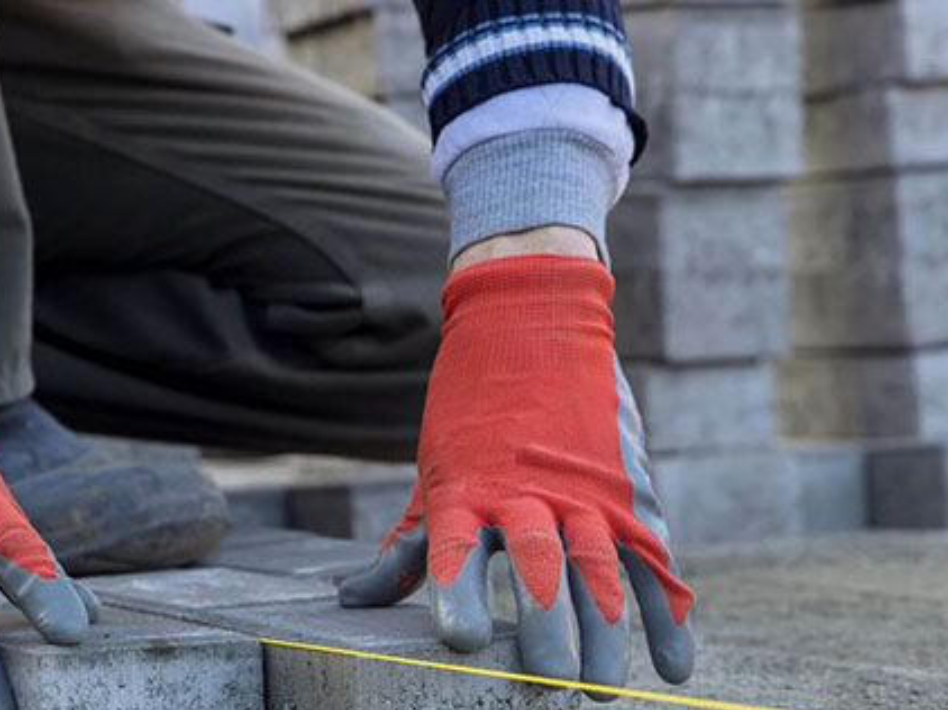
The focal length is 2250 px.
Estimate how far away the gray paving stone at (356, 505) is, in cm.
335.9
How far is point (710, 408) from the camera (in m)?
3.729
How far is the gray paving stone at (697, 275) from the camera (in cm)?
371.1
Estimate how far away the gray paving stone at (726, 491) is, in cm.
365.4
